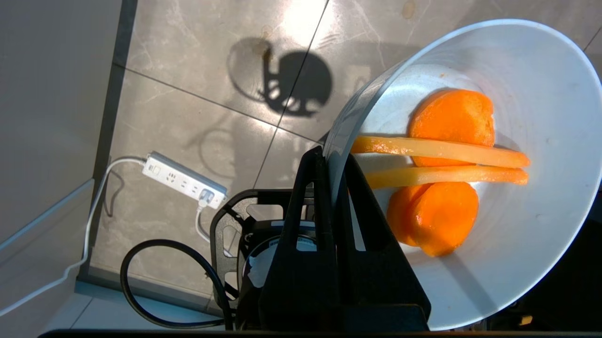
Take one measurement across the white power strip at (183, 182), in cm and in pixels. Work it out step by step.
Actual size ≈ 6.4 cm
Opposite edges: (179, 191), (190, 169)
Apparent size = √((190 - 179)² + (191 - 169)²) = 25 px
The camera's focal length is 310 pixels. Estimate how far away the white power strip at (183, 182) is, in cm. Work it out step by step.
Depth = focal length × actual size / apparent size = 310 × 6.4 / 25 = 79.4 cm
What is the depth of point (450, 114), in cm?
20.1
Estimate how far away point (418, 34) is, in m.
0.685
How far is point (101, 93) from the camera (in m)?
0.591
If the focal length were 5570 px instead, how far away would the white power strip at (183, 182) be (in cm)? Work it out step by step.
Depth = focal length × actual size / apparent size = 5570 × 6.4 / 25 = 1425.9 cm
